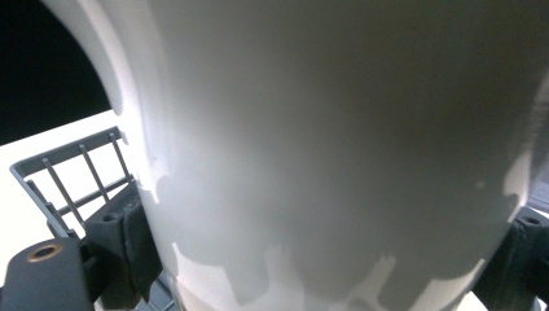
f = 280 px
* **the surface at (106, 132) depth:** 18.9 cm
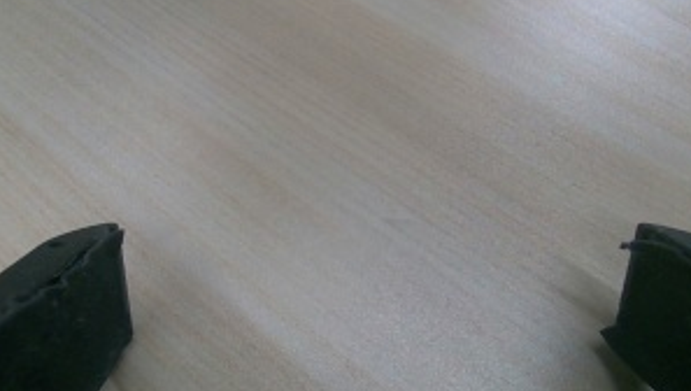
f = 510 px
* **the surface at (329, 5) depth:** 13.7 cm
